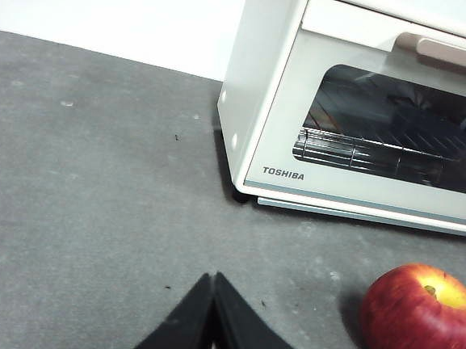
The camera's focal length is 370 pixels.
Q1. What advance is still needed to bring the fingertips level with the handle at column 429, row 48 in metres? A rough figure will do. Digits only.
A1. 0.17

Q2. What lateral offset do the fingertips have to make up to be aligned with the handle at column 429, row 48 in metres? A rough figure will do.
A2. 0.15 to the right

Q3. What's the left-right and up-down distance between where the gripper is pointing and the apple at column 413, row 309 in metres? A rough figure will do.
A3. 0.12 to the right; 0.08 down

